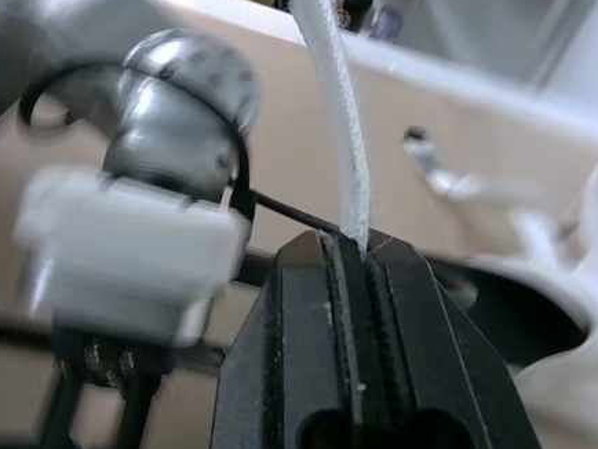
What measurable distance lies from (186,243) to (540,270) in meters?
0.22

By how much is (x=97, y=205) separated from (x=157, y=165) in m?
0.07

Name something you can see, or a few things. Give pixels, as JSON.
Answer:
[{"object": "strap", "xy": [330, 68]}]

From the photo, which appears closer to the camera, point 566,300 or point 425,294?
point 425,294

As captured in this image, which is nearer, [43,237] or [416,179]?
[43,237]

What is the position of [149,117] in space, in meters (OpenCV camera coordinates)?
(-0.056, -0.040, 0.199)

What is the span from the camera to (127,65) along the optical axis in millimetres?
208

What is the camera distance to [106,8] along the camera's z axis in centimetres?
22.3

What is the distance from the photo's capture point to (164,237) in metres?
0.12

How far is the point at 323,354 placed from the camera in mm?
63

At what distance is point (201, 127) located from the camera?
20.2 centimetres

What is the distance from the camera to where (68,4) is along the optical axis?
0.714ft

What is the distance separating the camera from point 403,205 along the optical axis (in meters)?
0.40

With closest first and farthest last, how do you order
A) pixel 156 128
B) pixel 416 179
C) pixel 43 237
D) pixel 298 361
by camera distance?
1. pixel 298 361
2. pixel 43 237
3. pixel 156 128
4. pixel 416 179

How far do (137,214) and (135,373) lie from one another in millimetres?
46

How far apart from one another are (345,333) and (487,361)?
18 mm

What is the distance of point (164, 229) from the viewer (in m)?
0.12

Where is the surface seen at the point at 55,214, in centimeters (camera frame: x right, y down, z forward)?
(-5.4, -0.2, 11.9)
